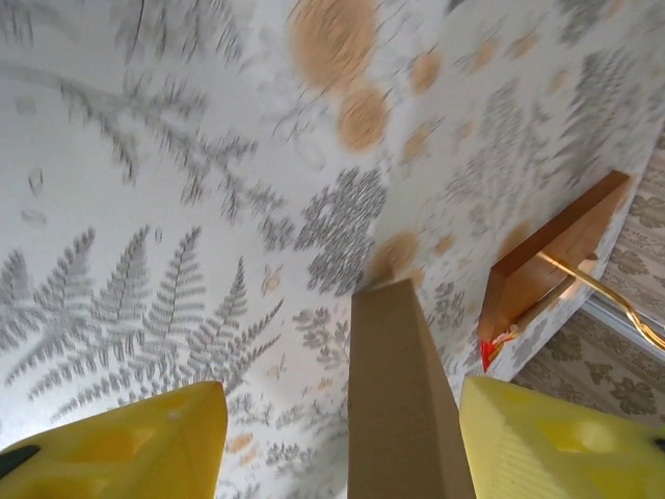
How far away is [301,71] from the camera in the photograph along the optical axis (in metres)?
0.152

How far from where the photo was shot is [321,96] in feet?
0.536

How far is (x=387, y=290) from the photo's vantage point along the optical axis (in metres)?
0.258

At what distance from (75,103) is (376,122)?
121 mm

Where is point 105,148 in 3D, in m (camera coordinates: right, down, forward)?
(-0.072, -0.032, 0.125)

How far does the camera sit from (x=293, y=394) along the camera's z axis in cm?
28.2

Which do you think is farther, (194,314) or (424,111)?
(424,111)

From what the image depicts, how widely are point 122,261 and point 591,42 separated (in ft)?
1.031

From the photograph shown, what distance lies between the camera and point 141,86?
0.122 meters

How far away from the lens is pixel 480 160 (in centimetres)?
26.5

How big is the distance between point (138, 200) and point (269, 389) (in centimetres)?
16.2

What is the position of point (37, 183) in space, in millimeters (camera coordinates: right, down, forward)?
(-89, -20, 119)

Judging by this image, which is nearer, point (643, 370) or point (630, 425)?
point (630, 425)

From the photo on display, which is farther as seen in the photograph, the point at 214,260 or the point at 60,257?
the point at 214,260

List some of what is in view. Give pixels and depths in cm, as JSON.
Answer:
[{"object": "stand", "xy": [552, 261], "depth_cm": 43.1}, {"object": "box", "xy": [400, 404], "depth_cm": 18.2}]

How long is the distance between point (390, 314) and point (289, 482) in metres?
0.231

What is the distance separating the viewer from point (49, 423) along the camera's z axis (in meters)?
0.169

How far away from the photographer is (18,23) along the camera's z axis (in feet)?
0.324
